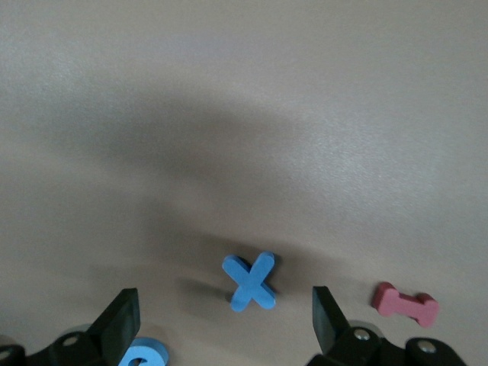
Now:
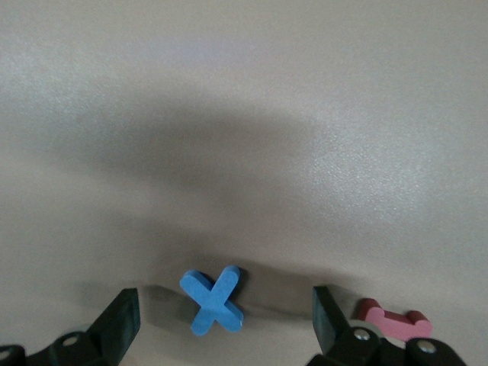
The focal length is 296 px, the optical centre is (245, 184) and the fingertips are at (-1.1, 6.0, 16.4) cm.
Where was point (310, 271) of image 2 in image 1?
[335, 257]
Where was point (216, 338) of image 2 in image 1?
[252, 313]
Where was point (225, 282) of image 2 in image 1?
[262, 265]
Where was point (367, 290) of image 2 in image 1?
[383, 274]
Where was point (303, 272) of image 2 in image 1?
[329, 258]
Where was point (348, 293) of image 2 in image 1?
[367, 276]
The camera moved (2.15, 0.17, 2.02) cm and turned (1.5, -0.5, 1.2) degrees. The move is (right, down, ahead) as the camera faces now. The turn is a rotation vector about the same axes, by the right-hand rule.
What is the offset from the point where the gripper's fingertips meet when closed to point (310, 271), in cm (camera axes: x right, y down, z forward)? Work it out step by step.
Same point in image 1: (335, 257)
Lens distortion: small
With the camera's turn undone = (335, 257) rotated by (-1.5, 0.5, -1.2) degrees = (340, 264)
Parallax in x = 340 - 310 = 30 px
Pixels from centre = 340 - 245 = 95 px
Depth = (focal length * move right - pixels from centre * move ahead) / parallax = (296 * 2.15 - 95 * 2.02) / 30 = (636.4 - 191.9) / 30 = 444.5 / 30 = 14.8 cm
Right of the camera = (x - centre x) * depth / focal length = (310 - 245) * 14.8 / 296 = 3.2 cm
Down from the camera = (y - centre y) * depth / focal length = (271 - 184) * 14.8 / 296 = 4.4 cm
Offset = (right, down, depth) - fingertips = (3.2, 4.4, 14.8) - (-1.1, 6.0, 16.4) = (4.3, -1.6, -1.6) cm
If I closed now, would that point be between the fingertips? maybe
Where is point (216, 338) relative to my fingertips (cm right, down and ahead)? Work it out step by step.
Same point in image 1: (252, 313)
Lens distortion: small
With the camera's turn undone = (252, 313) rotated by (-1.5, 0.5, -1.2) degrees = (257, 322)
Parallax in x = 257 - 216 = 41 px
Pixels from centre = 257 - 245 = 12 px
Depth = (focal length * move right - pixels from centre * move ahead) / parallax = (296 * 2.15 - 12 * 2.02) / 41 = (636.4 - 24.24) / 41 = 612.16 / 41 = 14.9 cm
Right of the camera = (x - centre x) * depth / focal length = (216 - 245) * 14.9 / 296 = -1.5 cm
Down from the camera = (y - centre y) * depth / focal length = (338 - 184) * 14.9 / 296 = 7.8 cm
Offset = (right, down, depth) - fingertips = (-1.5, 7.8, 14.9) - (-1.1, 6.0, 16.4) = (-0.4, 1.8, -1.5) cm
If I closed now, would that point be between the fingertips? maybe
